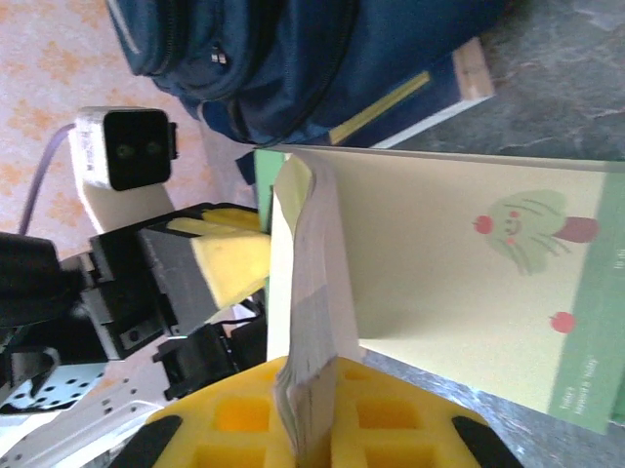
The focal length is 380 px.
What direction, left or right, puts the gripper in line with the cactus-printed cover at column 458, row 283? -> right
Project the fingertip-to-cactus-printed cover at column 458, row 283 vector onto the approach axis: how long is it, in centimeters? Roughly is fine. -> 5 cm
